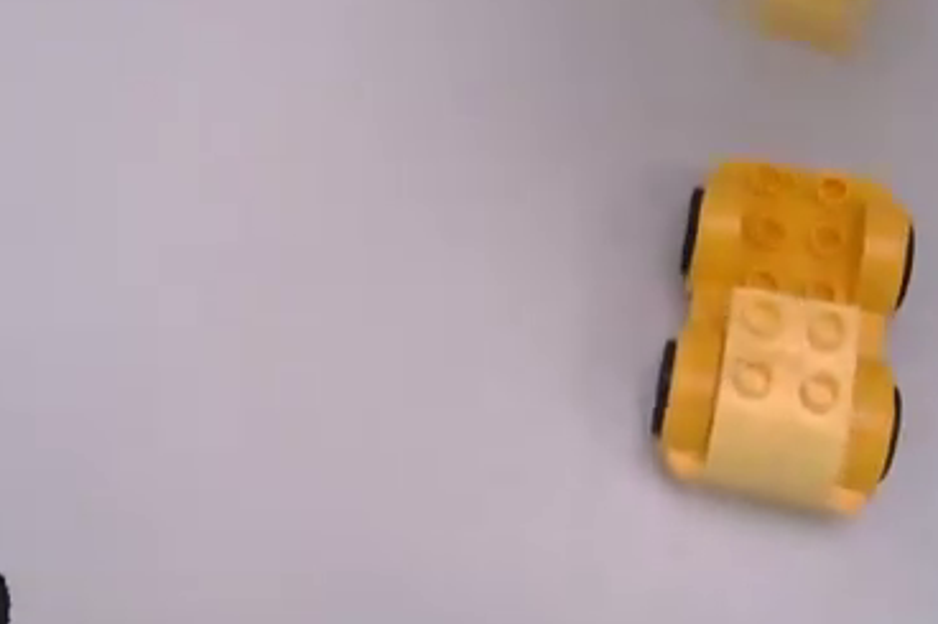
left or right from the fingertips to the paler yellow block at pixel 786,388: Right
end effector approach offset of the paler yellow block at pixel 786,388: 13cm
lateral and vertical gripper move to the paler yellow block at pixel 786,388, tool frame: 8cm right; 7cm down
